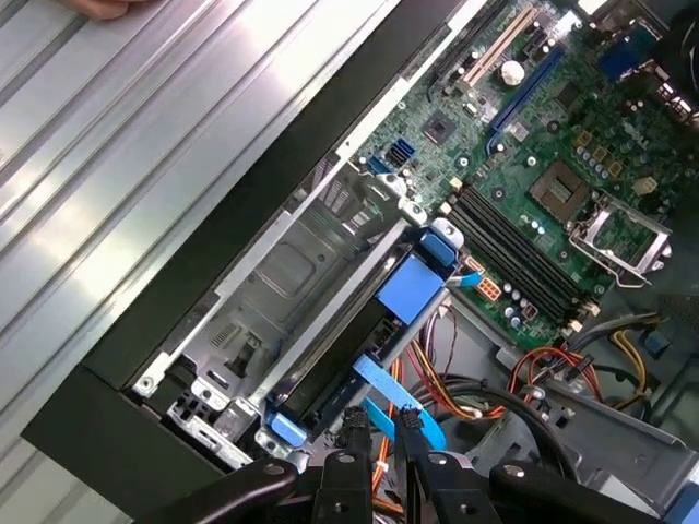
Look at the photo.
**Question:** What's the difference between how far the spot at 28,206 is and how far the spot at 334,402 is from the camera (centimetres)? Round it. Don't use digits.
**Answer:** twelve centimetres

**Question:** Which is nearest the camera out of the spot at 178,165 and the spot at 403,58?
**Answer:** the spot at 403,58

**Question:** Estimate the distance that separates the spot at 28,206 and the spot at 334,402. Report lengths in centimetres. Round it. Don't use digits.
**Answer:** twenty-nine centimetres

